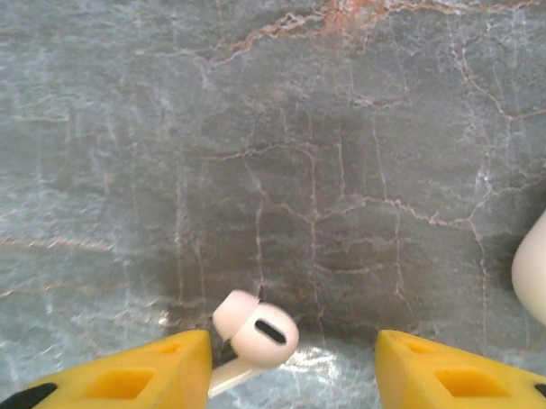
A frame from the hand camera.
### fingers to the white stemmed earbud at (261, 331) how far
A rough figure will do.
1 centimetre

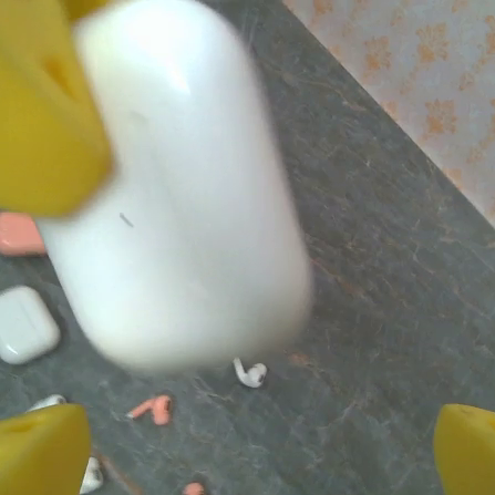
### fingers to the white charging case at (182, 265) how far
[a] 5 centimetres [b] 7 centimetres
a

